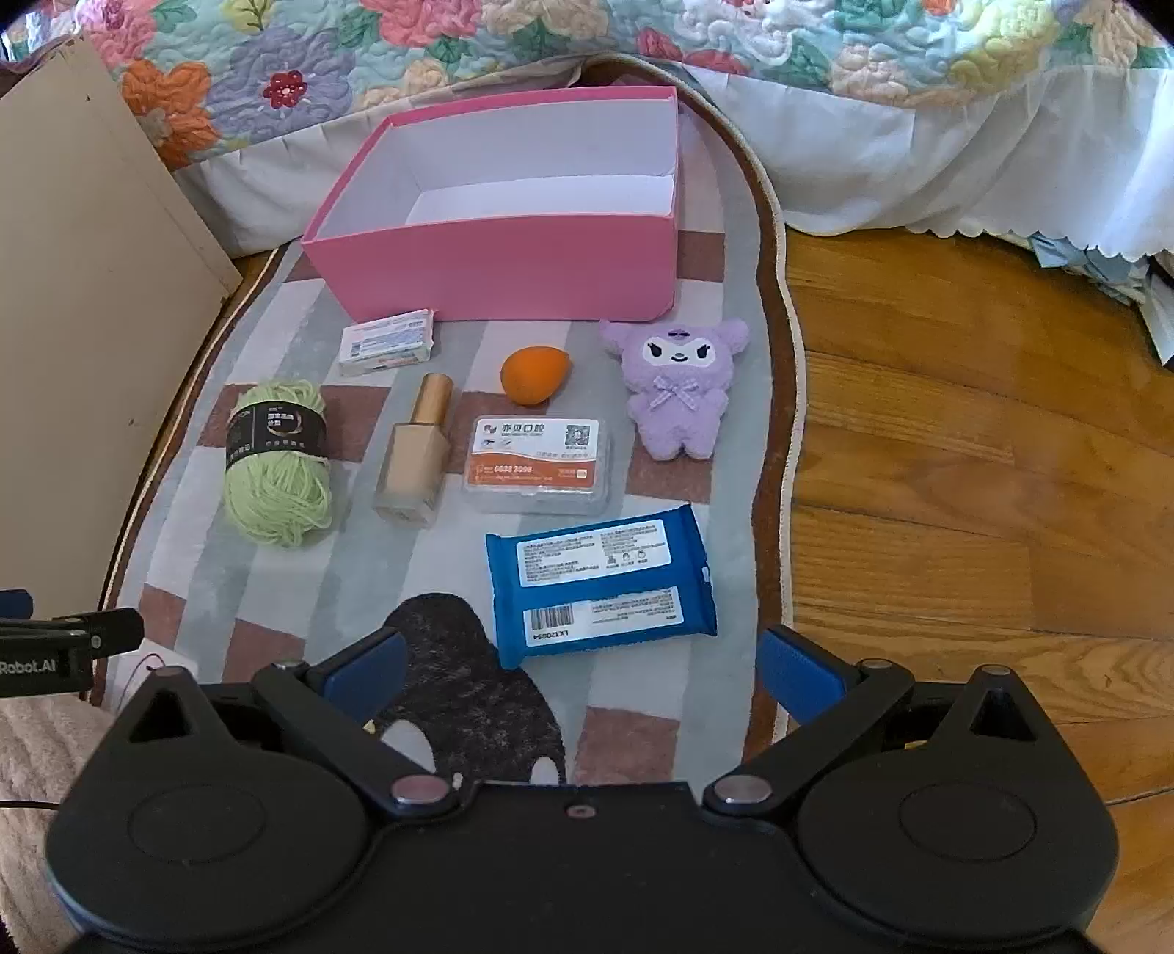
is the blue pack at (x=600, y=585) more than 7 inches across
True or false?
false
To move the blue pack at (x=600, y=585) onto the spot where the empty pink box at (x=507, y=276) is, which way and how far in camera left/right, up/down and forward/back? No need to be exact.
left by 3 inches, then up by 8 inches, then forward by 2 inches
